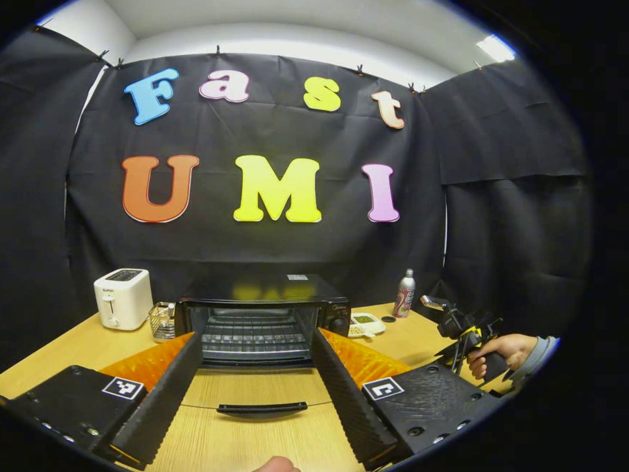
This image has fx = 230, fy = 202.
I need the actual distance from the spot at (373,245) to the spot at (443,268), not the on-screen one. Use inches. 16.4 in.
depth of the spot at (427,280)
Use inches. 37.9 in.
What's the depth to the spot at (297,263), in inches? 33.5 in.
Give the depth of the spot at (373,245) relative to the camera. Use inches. 37.3 in.
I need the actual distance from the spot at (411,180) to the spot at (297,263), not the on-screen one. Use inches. 27.6 in.
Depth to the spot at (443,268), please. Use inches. 38.9 in.
